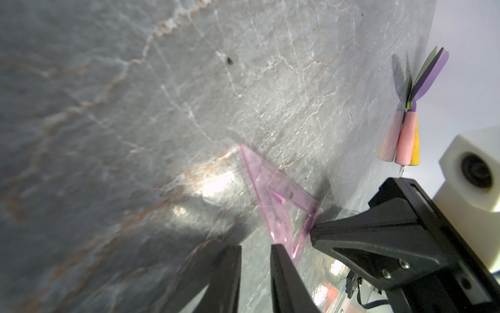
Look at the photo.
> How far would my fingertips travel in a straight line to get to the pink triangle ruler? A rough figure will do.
around 4 cm
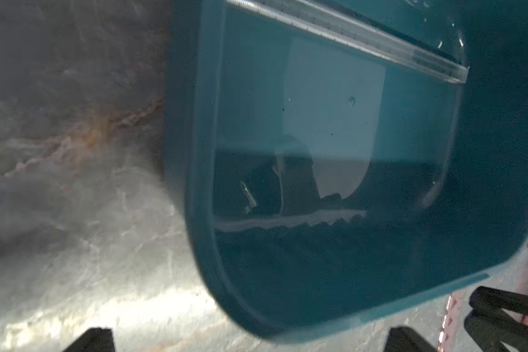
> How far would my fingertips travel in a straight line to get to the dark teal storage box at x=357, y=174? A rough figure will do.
around 13 cm
